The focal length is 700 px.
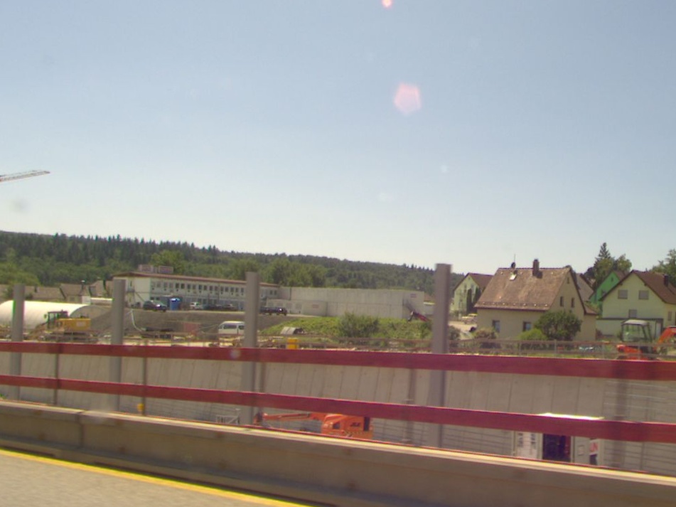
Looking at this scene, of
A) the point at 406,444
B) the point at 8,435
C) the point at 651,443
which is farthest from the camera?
the point at 406,444

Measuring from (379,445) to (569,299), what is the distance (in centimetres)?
4030

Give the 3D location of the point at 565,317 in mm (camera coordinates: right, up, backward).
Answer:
(20933, -5597, -61537)

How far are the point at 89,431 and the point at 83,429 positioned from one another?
149 mm

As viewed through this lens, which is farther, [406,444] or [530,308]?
[530,308]

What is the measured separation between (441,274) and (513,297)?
61.9 m

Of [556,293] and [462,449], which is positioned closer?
[462,449]

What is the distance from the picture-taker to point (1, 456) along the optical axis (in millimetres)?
8194

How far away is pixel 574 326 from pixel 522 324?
9.09 m

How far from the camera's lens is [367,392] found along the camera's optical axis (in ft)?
133

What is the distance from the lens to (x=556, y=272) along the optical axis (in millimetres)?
71423

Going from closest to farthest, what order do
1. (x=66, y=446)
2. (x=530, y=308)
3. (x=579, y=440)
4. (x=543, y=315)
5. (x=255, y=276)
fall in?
(x=66, y=446) < (x=255, y=276) < (x=579, y=440) < (x=543, y=315) < (x=530, y=308)

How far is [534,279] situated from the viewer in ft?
238

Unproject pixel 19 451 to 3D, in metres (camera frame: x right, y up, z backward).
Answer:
(-3.53, -2.18, -8.43)

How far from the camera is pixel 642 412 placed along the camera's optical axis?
29721 mm

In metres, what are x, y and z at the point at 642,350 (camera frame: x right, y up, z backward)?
(15.60, -4.71, -33.65)

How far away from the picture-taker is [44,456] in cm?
809

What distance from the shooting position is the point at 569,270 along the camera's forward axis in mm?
70735

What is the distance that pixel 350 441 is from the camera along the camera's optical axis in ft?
104

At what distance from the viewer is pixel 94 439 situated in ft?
25.7

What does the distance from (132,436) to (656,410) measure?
27.9 metres

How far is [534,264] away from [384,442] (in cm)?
4026
